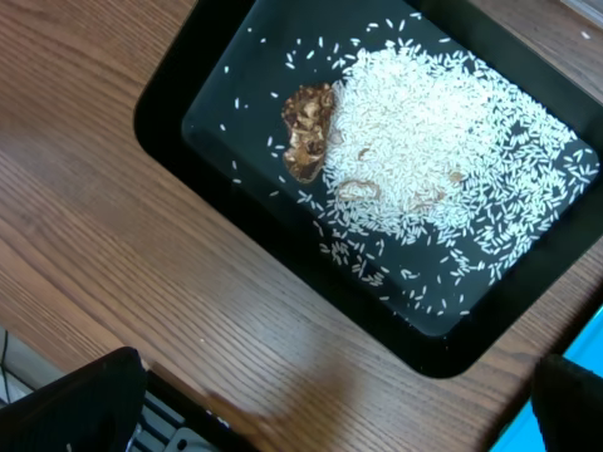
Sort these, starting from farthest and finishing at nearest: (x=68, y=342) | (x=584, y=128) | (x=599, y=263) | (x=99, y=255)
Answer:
(x=68, y=342) > (x=99, y=255) > (x=599, y=263) > (x=584, y=128)

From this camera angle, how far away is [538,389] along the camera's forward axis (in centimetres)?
8.9

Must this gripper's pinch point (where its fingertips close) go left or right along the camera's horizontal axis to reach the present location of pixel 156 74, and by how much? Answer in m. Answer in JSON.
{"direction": "left", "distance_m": 0.098}

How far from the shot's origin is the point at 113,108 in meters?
0.324

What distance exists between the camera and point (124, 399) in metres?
0.091

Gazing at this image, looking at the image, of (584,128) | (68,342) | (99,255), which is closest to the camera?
(584,128)

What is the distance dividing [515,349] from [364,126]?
18.8 cm

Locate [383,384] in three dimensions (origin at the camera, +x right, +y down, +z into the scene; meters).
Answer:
(0.063, 0.121, 0.305)

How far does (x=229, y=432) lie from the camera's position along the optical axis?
34.8 centimetres

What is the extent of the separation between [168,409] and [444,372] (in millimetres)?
231

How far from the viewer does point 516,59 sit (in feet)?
0.714

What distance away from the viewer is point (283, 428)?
336mm

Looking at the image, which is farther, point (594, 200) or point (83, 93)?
point (83, 93)

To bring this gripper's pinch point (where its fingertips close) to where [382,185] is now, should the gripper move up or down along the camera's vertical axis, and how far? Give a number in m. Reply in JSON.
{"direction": "up", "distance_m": 0.062}

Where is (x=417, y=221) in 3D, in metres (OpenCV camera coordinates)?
(0.079, -0.003, 0.271)

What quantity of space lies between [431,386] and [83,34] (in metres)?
0.369

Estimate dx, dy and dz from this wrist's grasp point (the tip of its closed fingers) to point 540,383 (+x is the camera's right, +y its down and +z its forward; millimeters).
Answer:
(46, 2, -7)

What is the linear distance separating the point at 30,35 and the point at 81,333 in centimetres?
24.4

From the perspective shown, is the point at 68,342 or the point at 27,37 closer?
the point at 27,37

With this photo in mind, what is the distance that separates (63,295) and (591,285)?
414mm

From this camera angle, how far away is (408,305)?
28.5cm

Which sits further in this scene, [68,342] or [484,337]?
[68,342]

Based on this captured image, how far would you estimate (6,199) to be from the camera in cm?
36.7

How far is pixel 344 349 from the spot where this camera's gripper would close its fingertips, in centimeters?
22.3

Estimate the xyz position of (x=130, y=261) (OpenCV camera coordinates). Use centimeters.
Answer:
(-13.8, 2.9, 34.5)

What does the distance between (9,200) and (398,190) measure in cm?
32.6

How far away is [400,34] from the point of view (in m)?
0.254
